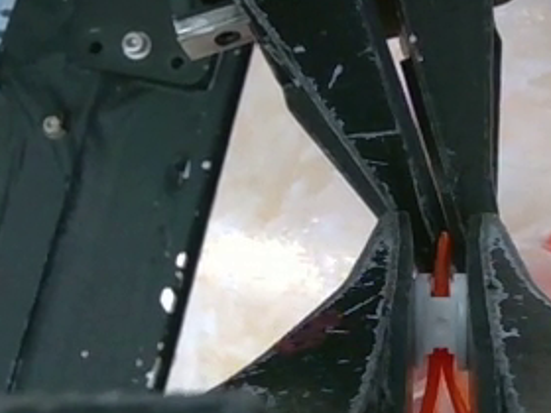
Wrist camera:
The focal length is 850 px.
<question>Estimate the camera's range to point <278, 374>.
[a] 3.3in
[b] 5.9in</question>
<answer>a</answer>
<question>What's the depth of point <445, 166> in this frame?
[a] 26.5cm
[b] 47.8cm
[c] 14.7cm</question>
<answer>c</answer>
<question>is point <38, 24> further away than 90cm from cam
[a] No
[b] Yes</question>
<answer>a</answer>
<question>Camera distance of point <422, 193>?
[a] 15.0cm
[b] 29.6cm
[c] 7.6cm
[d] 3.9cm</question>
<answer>a</answer>
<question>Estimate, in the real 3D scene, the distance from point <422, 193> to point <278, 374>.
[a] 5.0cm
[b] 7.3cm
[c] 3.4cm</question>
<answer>b</answer>
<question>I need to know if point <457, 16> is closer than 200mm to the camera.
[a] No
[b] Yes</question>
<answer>b</answer>
